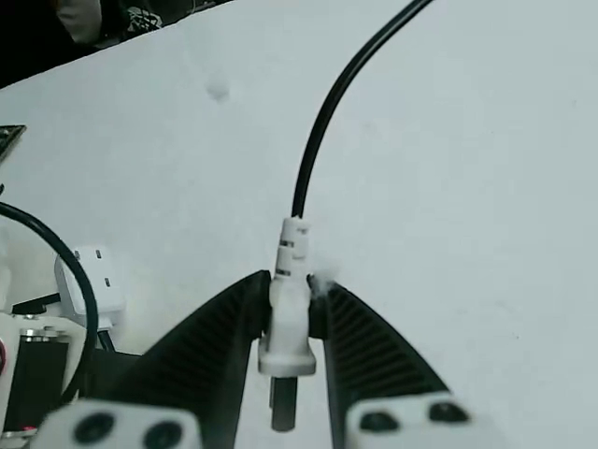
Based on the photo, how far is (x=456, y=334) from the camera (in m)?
0.231

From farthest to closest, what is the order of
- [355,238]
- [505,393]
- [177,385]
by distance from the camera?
[355,238], [505,393], [177,385]

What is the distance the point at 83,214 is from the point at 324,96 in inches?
7.78

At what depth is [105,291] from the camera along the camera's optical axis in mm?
250

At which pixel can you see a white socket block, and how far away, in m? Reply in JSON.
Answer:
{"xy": [92, 279], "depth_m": 0.246}

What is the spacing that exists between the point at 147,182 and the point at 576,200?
0.287 m

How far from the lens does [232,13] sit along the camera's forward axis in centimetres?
39.9

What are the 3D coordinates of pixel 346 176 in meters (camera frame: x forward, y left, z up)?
(0.292, -0.027, 0.034)

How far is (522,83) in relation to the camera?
0.322 m

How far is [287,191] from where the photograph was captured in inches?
11.40

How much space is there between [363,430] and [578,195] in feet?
0.846

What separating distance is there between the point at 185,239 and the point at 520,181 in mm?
223

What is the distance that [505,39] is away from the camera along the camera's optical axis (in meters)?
0.349

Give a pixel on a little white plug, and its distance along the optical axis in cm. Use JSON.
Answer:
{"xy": [288, 313], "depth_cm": 12.3}

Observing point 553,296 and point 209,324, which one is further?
point 553,296

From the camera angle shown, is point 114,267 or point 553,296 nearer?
point 553,296

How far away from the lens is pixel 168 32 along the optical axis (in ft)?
1.287

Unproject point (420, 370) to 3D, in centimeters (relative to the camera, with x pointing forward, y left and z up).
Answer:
(9.1, -2.4, -3.2)

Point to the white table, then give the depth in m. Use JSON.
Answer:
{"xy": [467, 187], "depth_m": 0.278}

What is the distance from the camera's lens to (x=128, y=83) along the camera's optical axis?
361 millimetres
